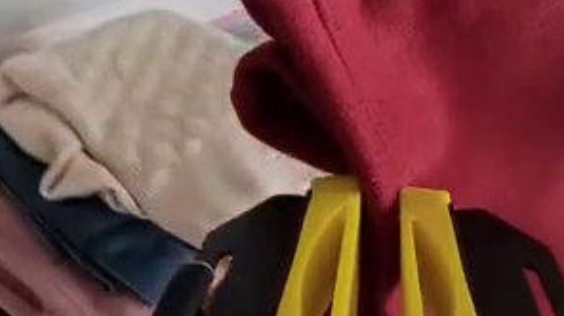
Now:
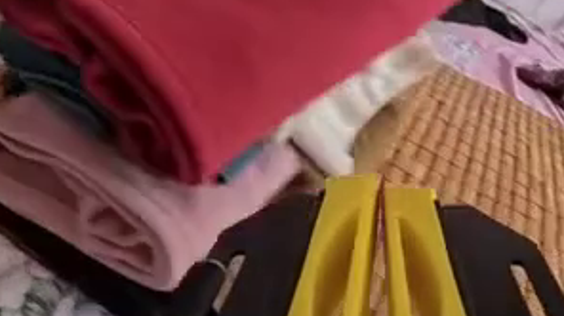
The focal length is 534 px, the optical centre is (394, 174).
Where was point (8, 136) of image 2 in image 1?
out of view
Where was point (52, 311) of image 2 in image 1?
out of view
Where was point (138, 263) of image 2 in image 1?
out of view
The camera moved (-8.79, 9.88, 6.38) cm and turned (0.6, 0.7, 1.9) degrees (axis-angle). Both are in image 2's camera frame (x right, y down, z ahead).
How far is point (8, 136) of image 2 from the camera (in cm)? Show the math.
In image 1: out of view, so can't triangulate
Depth by eye ≈ 29.0 cm
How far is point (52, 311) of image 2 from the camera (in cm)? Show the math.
In image 1: out of view, so can't triangulate
Depth by eye ≈ 29.6 cm
